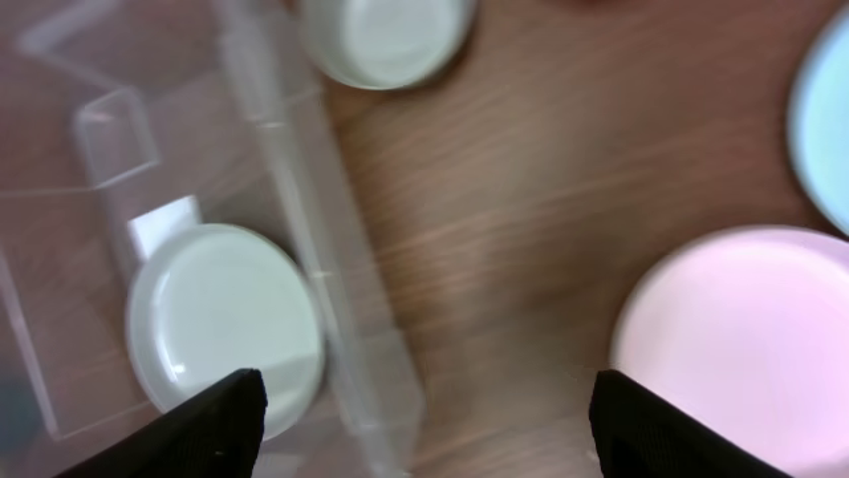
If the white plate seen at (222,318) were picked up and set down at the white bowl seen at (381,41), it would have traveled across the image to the right.
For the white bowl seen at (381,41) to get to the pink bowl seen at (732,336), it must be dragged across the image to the right.
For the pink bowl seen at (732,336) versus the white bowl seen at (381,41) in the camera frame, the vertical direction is down.
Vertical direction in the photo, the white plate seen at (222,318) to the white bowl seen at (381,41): up.
